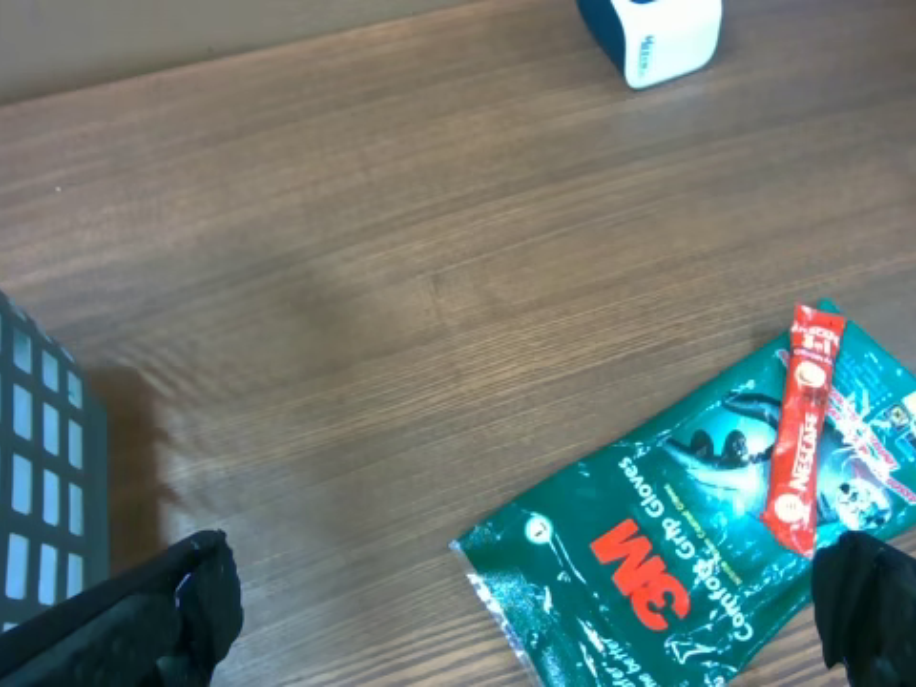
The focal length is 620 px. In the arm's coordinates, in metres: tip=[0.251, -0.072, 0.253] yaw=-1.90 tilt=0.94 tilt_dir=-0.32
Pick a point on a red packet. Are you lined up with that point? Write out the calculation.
Red packet: pixel (791, 514)
Where the gripper would land if it went straight down: (536, 635)
Offset right in the image ≈ 0.141 m
Offset up in the image ≈ 0.062 m
Image right, in the arm's axes = (cos(yaw), sin(yaw)) = (cos(-1.90), sin(-1.90)) = (-0.323, -0.946)
Image up, in the arm's axes = (-sin(yaw), cos(yaw)) = (0.946, -0.323)
Move = offset right * image right + offset up * image up = 0.141 * (-0.323, -0.946) + 0.062 * (0.946, -0.323) = (0.013, -0.153) m
Target = tip + move = (0.251, -0.072) + (0.013, -0.153) = (0.264, -0.225) m
Length of the move = sqrt(0.013^2 + (-0.153)^2) = 0.154 m
Lined up (within 0.02 m)? 0.154 >= 0.02, so no
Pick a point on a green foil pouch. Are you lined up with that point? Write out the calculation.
Green foil pouch: pixel (638, 581)
Where the gripper would land if it went straight down: (536, 635)
Offset right in the image ≈ 0.055 m
Offset up in the image ≈ 0.026 m
Image right, in the arm's axes = (cos(yaw), sin(yaw)) = (cos(-1.90), sin(-1.90)) = (-0.323, -0.946)
Image up, in the arm's axes = (-sin(yaw), cos(yaw)) = (0.946, -0.323)
Move = offset right * image right + offset up * image up = 0.055 * (-0.323, -0.946) + 0.026 * (0.946, -0.323) = (0.007, -0.060) m
Target = tip + move = (0.251, -0.072) + (0.007, -0.060) = (0.258, -0.132) m
Length of the move = sqrt(0.007^2 + (-0.060)^2) = 0.060 m
Lined up (within 0.02 m)? 0.060 >= 0.02, so no
